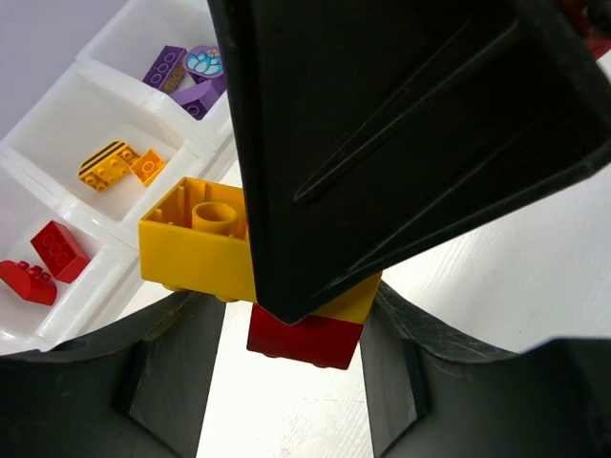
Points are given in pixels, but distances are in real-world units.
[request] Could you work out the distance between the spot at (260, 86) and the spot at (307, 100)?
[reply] 0.8 centimeters
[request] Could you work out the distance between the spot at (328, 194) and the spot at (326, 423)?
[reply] 25.8 centimeters
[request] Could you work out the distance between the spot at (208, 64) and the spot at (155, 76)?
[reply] 7.5 centimeters
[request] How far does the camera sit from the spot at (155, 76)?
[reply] 43.1 centimeters
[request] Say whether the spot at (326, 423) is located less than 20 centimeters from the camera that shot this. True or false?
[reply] false
